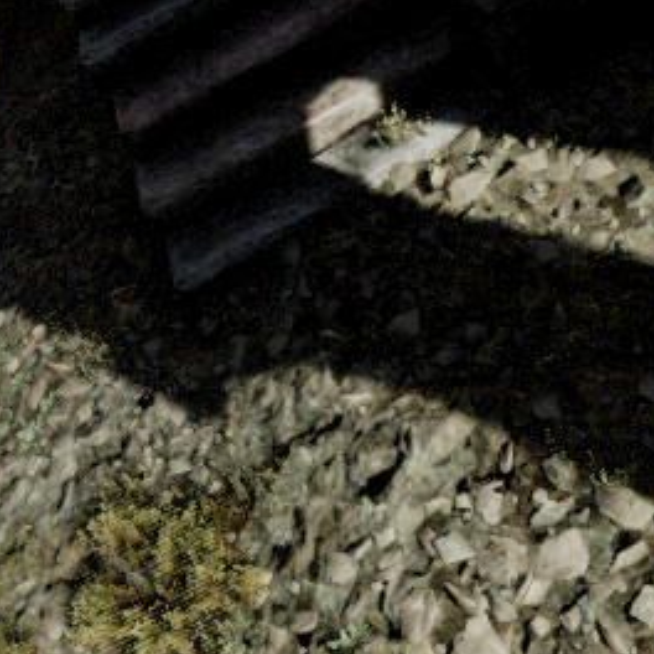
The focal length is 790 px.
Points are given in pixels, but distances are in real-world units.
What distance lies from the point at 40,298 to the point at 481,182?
3.46 m

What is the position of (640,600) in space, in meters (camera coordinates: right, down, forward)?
(1.15, 1.01, 3.18)

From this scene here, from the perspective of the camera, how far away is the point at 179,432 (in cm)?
462

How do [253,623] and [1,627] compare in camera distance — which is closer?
[253,623]

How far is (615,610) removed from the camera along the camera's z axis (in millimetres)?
3239

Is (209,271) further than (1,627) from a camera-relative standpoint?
Yes

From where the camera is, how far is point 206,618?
12.6ft

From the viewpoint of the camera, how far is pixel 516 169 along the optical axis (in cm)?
455

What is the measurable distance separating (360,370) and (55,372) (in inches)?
92.3

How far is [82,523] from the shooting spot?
4.60m

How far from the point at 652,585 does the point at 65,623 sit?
2.91 metres

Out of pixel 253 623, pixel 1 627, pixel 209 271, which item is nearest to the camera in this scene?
pixel 253 623

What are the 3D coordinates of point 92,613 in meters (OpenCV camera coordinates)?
(-1.20, 1.42, 4.01)

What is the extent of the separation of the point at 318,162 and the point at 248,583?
2.75m

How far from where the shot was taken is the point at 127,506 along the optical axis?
427 cm

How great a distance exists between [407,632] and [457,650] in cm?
23

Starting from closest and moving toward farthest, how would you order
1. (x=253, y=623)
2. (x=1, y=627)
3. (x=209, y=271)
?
1. (x=253, y=623)
2. (x=1, y=627)
3. (x=209, y=271)

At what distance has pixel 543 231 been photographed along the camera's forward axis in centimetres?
427

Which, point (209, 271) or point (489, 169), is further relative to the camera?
point (209, 271)

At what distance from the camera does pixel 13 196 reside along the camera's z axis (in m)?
7.04

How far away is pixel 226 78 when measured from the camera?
17.3 ft

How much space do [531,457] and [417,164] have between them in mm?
2048

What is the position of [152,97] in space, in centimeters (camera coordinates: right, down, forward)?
(-126, -164, 544)
